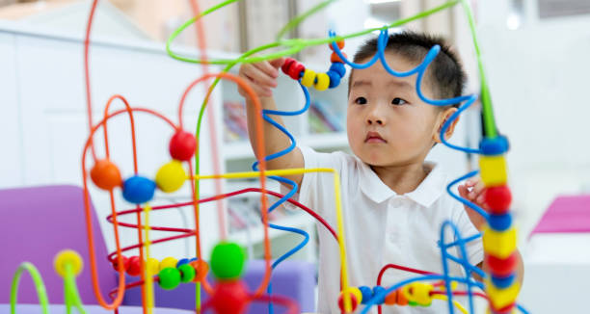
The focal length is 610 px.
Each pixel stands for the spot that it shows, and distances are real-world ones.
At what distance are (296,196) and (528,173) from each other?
5318mm

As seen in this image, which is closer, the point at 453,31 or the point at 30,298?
the point at 30,298

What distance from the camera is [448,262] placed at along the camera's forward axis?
2.80 feet

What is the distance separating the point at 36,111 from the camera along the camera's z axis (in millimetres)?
1395

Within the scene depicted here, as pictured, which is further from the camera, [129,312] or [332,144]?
[332,144]

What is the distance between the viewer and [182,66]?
75.8 inches

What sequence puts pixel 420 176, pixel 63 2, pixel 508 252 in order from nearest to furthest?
pixel 508 252 → pixel 420 176 → pixel 63 2

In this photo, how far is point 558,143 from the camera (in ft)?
18.8

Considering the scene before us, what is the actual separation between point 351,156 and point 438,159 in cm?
59

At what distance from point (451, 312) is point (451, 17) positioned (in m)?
5.63

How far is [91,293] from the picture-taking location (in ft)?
3.91

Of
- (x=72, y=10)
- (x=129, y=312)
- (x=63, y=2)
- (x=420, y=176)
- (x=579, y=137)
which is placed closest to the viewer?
(x=129, y=312)

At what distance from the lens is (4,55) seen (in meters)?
1.30

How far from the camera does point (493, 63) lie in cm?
566

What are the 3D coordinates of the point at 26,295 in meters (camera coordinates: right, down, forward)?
(-0.45, 0.23, 1.03)

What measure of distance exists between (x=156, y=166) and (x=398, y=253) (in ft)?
3.66

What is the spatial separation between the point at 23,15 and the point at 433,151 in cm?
196

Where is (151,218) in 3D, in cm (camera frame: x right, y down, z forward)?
(-35, 15, 148)

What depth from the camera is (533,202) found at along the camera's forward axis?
4.07 meters

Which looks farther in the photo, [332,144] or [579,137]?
[579,137]

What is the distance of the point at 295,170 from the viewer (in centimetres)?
49

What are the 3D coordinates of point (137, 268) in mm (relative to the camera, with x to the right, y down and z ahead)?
(-138, 97, 533)

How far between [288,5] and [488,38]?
286cm
